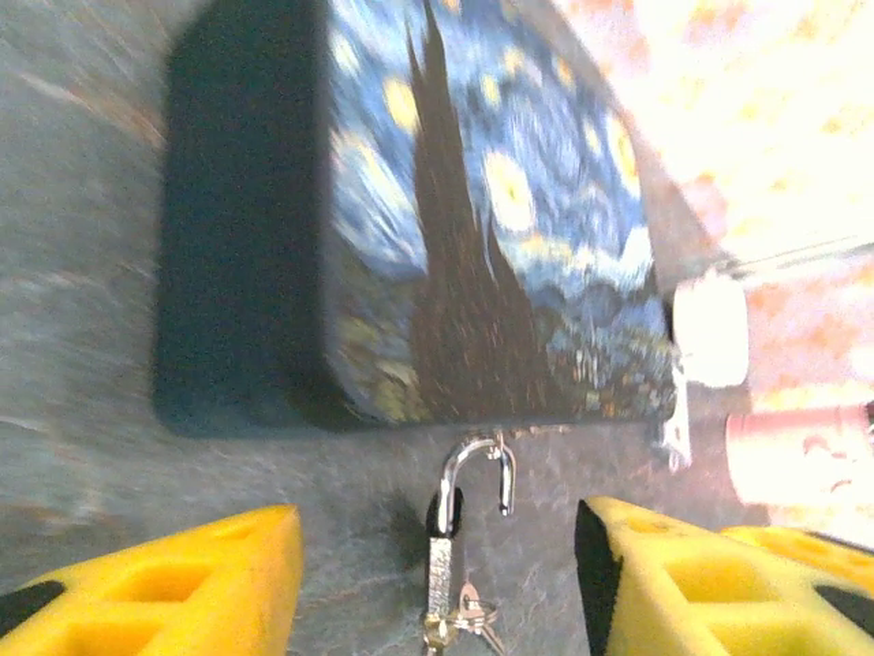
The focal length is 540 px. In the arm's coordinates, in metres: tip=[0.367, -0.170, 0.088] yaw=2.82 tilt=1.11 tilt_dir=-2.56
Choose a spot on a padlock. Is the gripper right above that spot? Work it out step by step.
Padlock: pixel (444, 548)
Going straight down, the gripper lands at: (213, 524)
Gap right in the picture ~ 0.062 m
Gap up in the picture ~ -0.008 m
Picture right, in the arm's axes = (cos(yaw), sin(yaw)) = (cos(2.82), sin(2.82)) = (-0.949, 0.316)
Picture up, in the arm's axes = (-sin(yaw), cos(yaw)) = (-0.316, -0.949)
Move = gap right * picture right + gap up * picture up = 0.062 * (-0.949, 0.316) + (-0.008) * (-0.316, -0.949) = (-0.056, 0.027) m
New position = tip + move = (0.367, -0.170) + (-0.056, 0.027) = (0.311, -0.143) m
Length of the move = sqrt((-0.056)**2 + 0.027**2) = 0.062 m
Lined up (within 0.02 m)? 0.062 >= 0.02, so no
